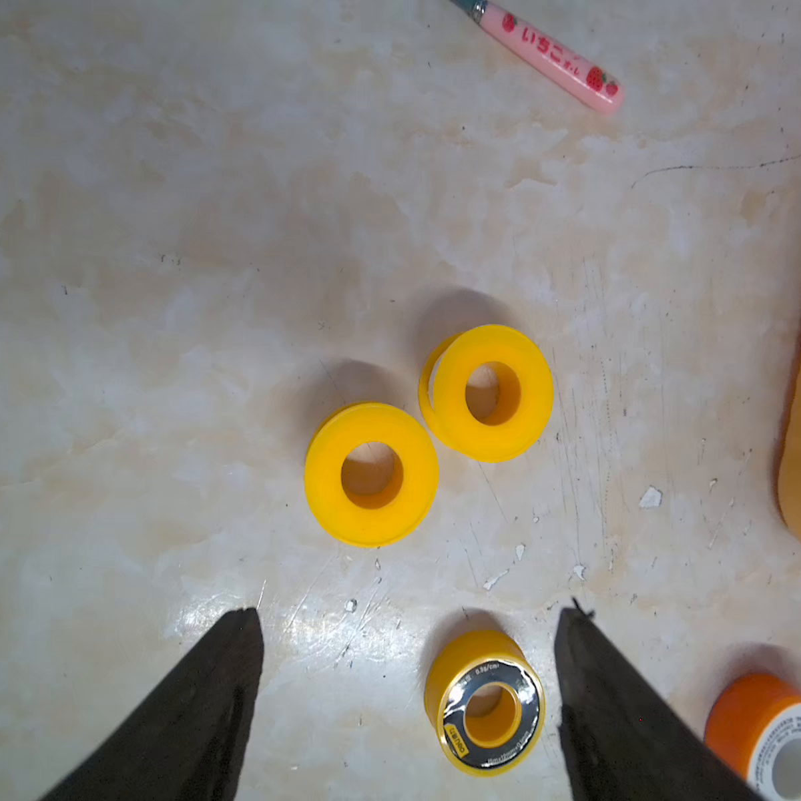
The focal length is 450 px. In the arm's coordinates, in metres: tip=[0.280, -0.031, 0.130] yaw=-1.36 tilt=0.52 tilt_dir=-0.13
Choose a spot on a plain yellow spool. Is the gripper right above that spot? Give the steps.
Plain yellow spool: pixel (368, 521)
Where the gripper would land: (353, 521)
Offset right in the image ≈ 0.006 m
Offset up in the image ≈ 0.000 m
Image right, in the arm's axes = (cos(yaw), sin(yaw)) = (cos(-1.36), sin(-1.36)) = (0.209, -0.978)
Image up, in the arm's axes = (-sin(yaw), cos(yaw)) = (0.978, 0.209)
Move = offset right × image right + offset up × image up = 0.006 × (0.209, -0.978) + 0.000 × (0.978, 0.209) = (0.001, -0.006) m
New position = tip + move = (0.280, -0.031) + (0.001, -0.006) = (0.281, -0.037) m
Distance to move = √(0.001² + (-0.006)²) = 0.006 m
Lined up (within 0.02 m)? 0.006 < 0.02, so yes
